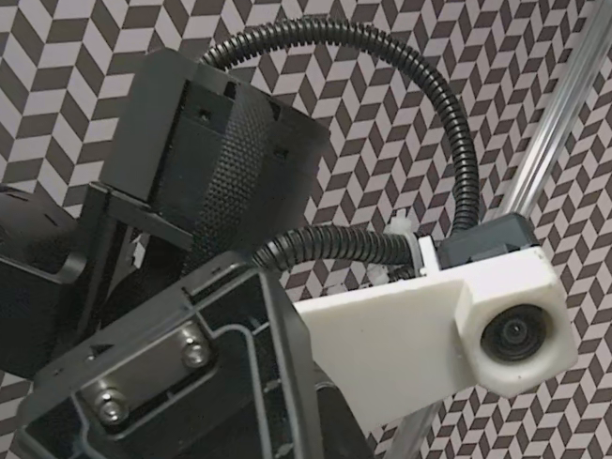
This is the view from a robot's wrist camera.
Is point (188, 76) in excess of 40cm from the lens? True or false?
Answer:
False
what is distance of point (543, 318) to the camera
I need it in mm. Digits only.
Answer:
173
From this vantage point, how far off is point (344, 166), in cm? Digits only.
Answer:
76.2
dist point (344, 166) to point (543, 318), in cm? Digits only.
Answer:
59.6
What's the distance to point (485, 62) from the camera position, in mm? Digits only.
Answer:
837
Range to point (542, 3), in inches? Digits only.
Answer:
33.8
